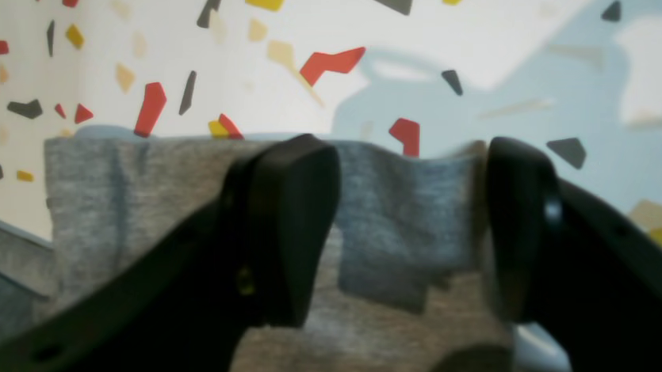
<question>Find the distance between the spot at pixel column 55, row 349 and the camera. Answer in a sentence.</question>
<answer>The depth is 2.4 inches.</answer>
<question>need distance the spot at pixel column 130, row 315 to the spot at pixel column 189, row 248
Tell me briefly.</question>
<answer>About 0.7 inches apart.</answer>
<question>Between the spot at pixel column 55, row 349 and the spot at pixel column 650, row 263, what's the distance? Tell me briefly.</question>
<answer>Close to 3.3 inches.</answer>
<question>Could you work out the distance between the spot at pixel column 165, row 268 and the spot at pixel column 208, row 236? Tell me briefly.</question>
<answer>0.4 inches or so.</answer>
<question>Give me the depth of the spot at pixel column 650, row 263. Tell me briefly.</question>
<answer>About 2.4 inches from the camera.</answer>
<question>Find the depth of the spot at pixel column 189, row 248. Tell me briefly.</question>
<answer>About 3.1 inches.</answer>
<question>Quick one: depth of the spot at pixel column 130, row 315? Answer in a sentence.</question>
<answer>The depth is 2.6 inches.</answer>
